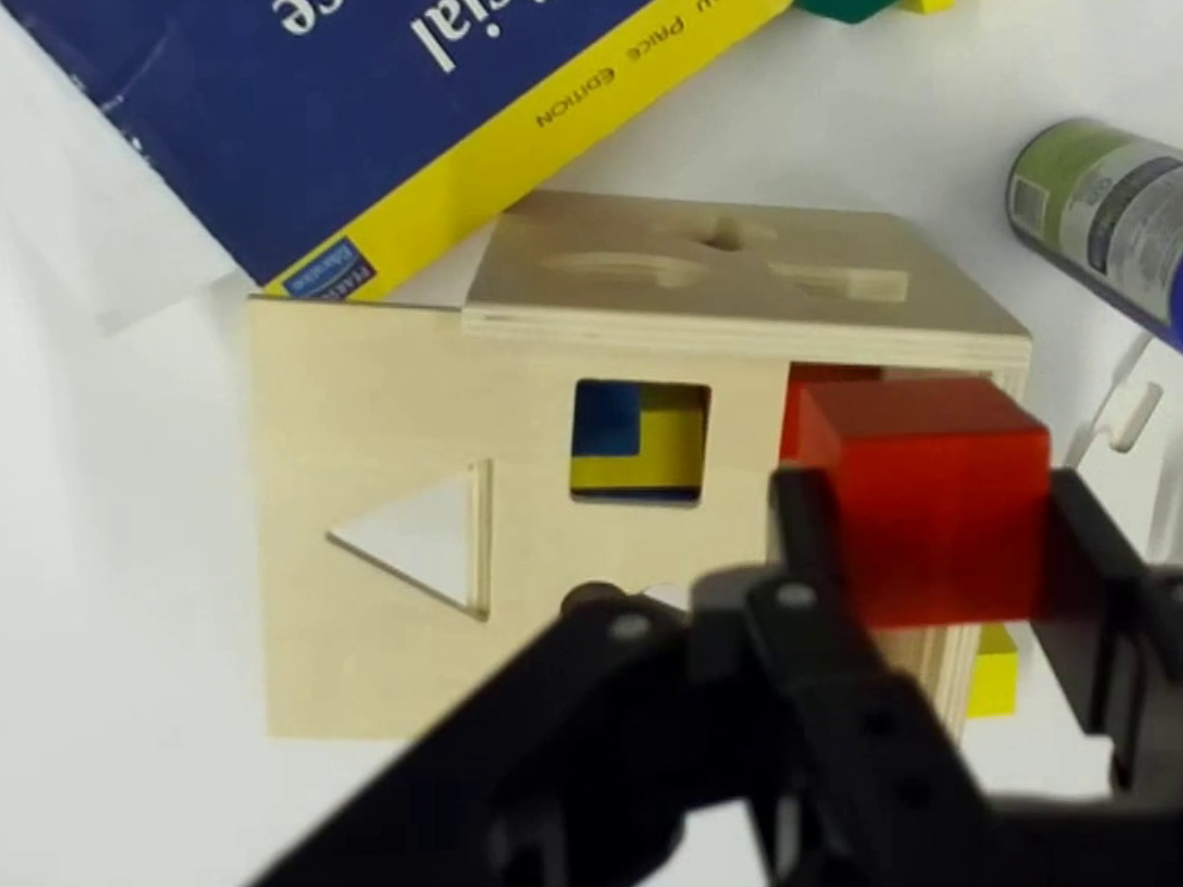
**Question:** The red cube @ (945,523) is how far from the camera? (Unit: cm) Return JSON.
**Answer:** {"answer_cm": 15.7}

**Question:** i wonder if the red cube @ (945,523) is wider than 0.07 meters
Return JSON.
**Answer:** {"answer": false}

